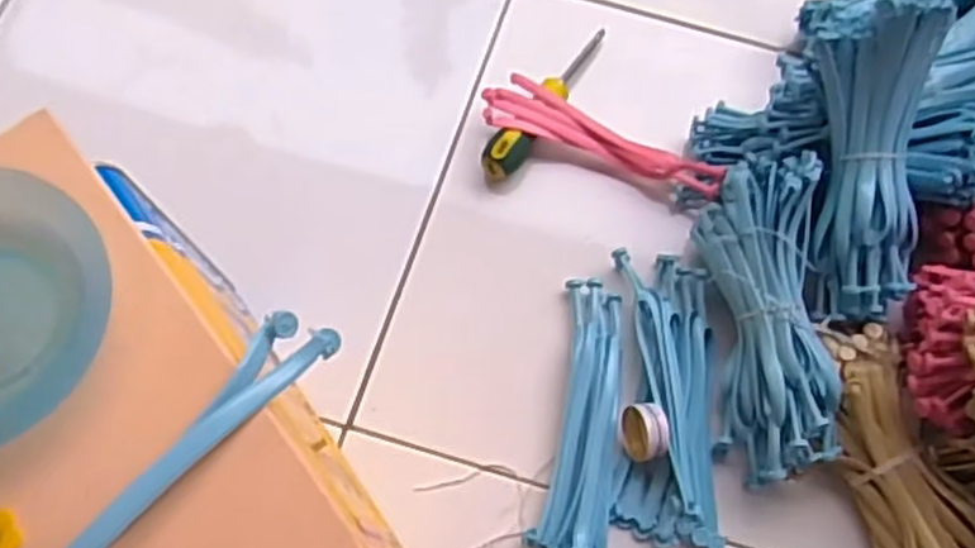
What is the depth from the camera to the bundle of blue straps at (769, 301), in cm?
64.1
